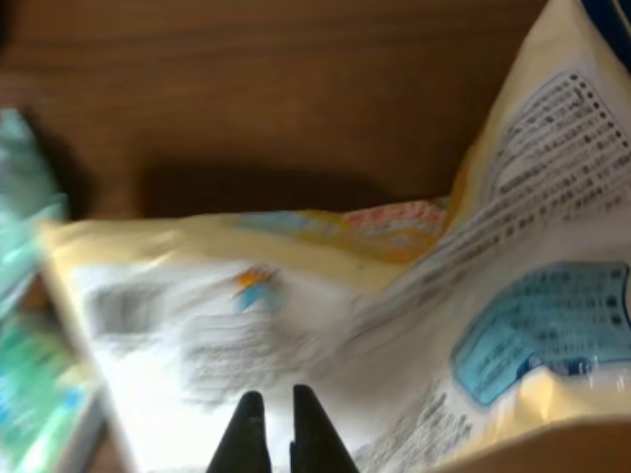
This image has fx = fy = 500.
The spot at pixel <514, 164> lies at roughly 12.6 cm from the camera.
Looking through the camera, the spot at pixel <574, 169> is about 12.5 cm away.
The depth of the spot at pixel <313, 150> is 20.5 cm.
